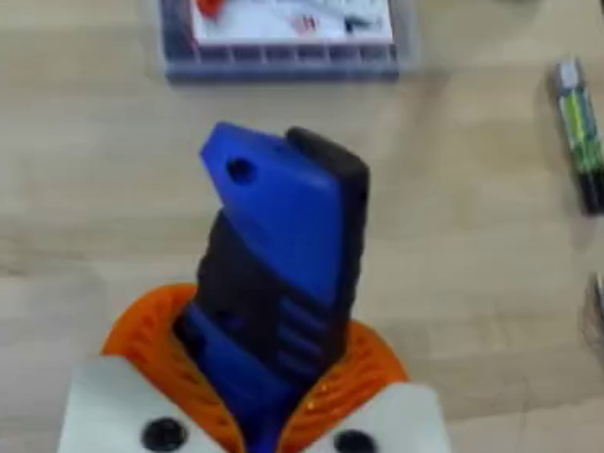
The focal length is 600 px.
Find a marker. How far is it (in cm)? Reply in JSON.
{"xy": [583, 136], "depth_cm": 48.1}
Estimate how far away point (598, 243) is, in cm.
47.9
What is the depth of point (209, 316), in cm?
15.3
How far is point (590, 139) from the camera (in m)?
0.480
